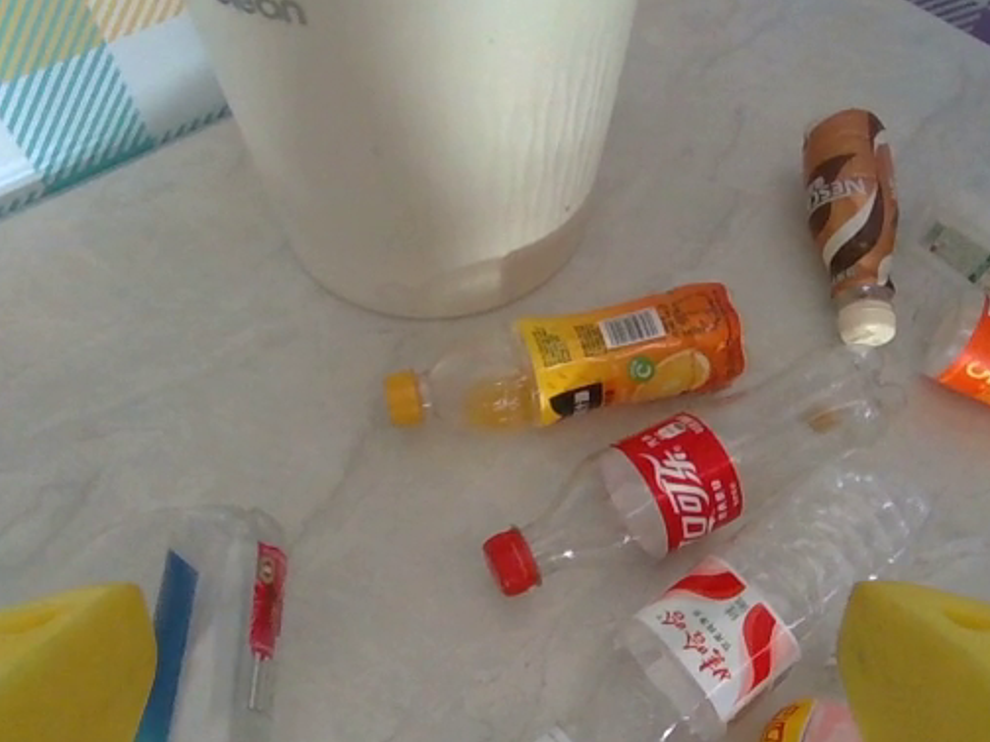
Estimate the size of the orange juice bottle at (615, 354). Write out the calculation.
Physical span ≈ 19.7 cm
Edge pixels: (388, 401), (739, 330)
Apparent span = sqrt((739 - 388)^2 + (401 - 330)^2) = 358 px
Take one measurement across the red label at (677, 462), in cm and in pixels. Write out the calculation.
Physical span ≈ 5.9 cm
Edge pixels: (658, 424), (712, 530)
Apparent span = sqrt((712 - 658)^2 + (530 - 424)^2) = 119 px
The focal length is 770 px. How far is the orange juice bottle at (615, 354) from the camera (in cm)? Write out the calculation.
Distance from the camera = focal length * physical span / apparent span = 770 * 19.7 / 358 = 42.4 cm
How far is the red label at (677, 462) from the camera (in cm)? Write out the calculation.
Distance from the camera = focal length * physical span / apparent span = 770 * 5.9 / 119 = 38.2 cm
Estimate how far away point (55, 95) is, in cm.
55.4
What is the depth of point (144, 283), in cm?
52.5
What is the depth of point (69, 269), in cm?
53.2
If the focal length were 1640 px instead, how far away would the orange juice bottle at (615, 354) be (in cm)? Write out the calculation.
Distance from the camera = focal length * physical span / apparent span = 1640 * 19.7 / 358 = 90.2 cm
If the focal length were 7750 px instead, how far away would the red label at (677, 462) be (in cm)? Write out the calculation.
Distance from the camera = focal length * physical span / apparent span = 7750 * 5.9 / 119 = 384.2 cm
